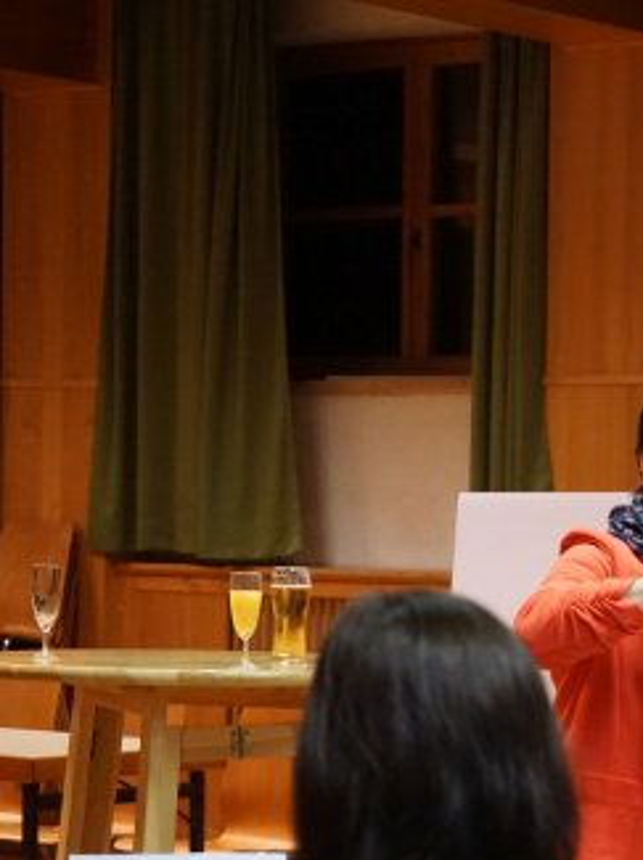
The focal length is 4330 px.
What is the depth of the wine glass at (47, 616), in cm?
876.8
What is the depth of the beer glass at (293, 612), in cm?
802.2
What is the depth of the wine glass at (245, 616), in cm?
810.1
